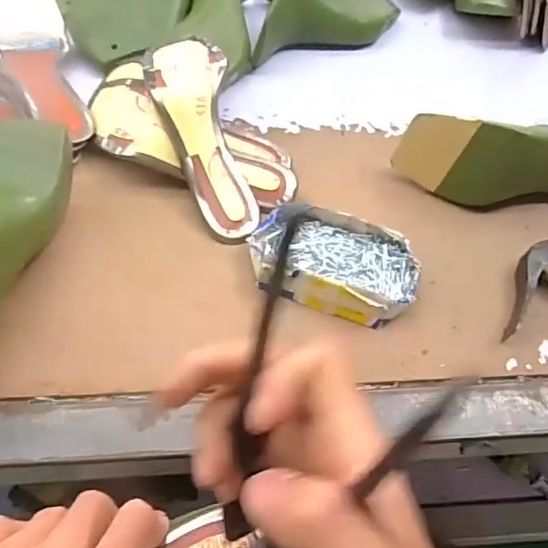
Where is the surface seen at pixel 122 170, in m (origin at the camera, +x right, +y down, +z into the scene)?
(-0.144, -0.099, 0.501)

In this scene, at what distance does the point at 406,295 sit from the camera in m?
0.420

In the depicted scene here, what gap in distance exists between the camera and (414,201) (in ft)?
1.662

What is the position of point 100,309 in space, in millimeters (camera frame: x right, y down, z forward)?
(-138, 28, 426)

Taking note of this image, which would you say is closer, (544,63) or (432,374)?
(432,374)

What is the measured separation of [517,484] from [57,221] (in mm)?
671

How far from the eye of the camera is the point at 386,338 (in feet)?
1.362

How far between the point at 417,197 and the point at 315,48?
0.248 metres

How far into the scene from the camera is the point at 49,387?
0.368 m

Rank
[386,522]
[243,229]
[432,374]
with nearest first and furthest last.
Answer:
1. [386,522]
2. [432,374]
3. [243,229]

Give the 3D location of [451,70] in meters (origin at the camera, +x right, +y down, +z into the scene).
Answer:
(0.213, -0.246, 0.653)

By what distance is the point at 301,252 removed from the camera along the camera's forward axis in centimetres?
44.5

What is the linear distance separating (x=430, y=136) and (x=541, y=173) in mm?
100

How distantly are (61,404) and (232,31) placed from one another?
16.98 inches

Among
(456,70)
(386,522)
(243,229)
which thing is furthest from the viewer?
(456,70)

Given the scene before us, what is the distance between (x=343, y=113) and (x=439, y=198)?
145 mm

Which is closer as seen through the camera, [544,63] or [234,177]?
[234,177]

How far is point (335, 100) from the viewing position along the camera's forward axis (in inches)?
23.48

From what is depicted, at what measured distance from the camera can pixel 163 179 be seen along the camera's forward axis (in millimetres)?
502

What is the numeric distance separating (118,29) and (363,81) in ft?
0.927

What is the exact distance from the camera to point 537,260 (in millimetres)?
451

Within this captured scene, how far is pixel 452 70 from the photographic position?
65.2 cm
